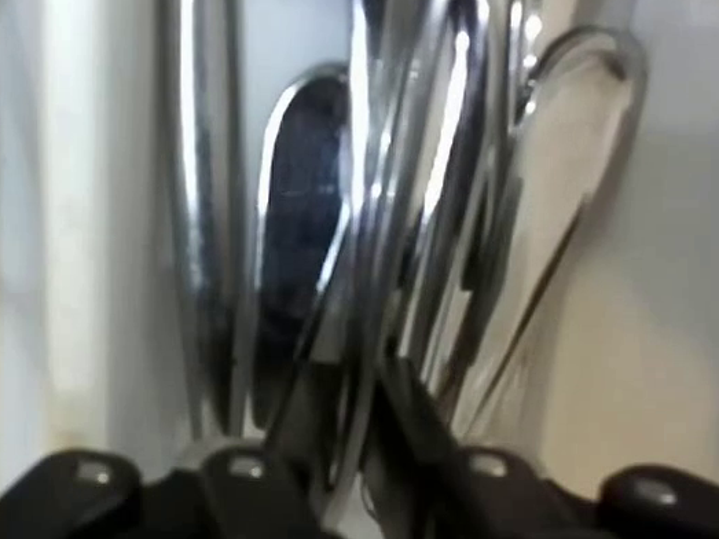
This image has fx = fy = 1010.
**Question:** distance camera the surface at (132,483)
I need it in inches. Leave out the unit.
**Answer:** 4.6

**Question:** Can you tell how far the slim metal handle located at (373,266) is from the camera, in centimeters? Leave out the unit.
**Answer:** 16.8

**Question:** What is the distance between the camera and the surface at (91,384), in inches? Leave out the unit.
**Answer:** 5.1

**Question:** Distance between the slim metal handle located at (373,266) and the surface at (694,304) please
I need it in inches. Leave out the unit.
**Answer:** 1.9

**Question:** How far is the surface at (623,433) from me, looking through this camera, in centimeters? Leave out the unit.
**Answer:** 17.8

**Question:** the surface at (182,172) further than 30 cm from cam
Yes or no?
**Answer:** no

